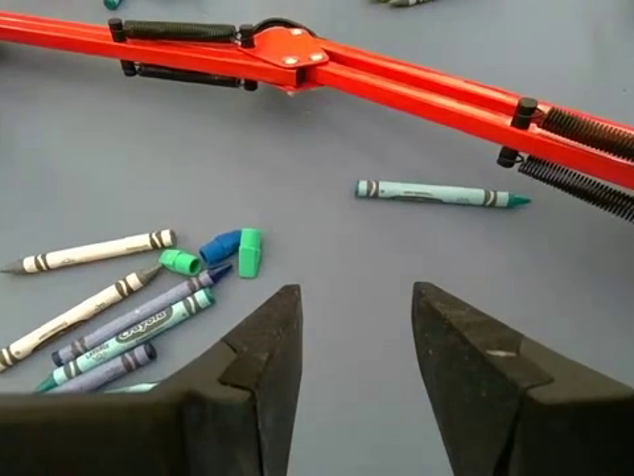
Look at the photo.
Input: From where the camera sits, does the spot at [325, 435] lie nearer than the spot at [112, 225]? True or false?
Output: True
Input: How much distance lies between the spot at [153, 53] and the teal crayon near [441, 195], point to point?
Output: ~178 millimeters
Input: Camera distance of the teal crayon near [441, 195]?
Output: ~224 millimeters
Input: Distance, the spot at [435, 35] to the spot at [400, 62]?
Output: ~75 millimeters
Input: What's the distance to the spot at [448, 113] from the camera position?
Output: ~196 millimeters
